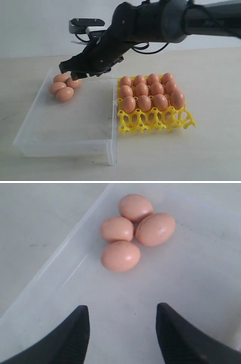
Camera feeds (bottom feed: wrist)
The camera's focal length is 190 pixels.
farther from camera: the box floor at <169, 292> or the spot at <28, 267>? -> the spot at <28, 267>
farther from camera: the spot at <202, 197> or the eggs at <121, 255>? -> the spot at <202, 197>
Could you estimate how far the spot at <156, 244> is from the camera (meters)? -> 0.265 meters
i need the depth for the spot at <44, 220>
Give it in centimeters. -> 37.2 centimeters
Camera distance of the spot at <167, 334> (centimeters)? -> 9.7 centimeters
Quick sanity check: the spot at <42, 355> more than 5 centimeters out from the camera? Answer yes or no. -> yes
